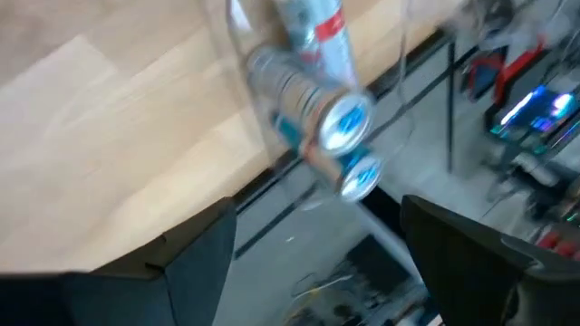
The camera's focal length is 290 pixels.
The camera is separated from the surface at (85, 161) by 28 centimeters.
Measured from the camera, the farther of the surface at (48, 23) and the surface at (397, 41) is the surface at (397, 41).
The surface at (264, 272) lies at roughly 209 centimeters from the camera.
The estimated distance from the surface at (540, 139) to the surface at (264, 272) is 247 centimeters.
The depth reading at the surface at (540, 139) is 242 centimeters.
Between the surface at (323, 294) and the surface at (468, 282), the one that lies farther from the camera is the surface at (323, 294).
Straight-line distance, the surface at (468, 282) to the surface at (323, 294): 305 centimeters.
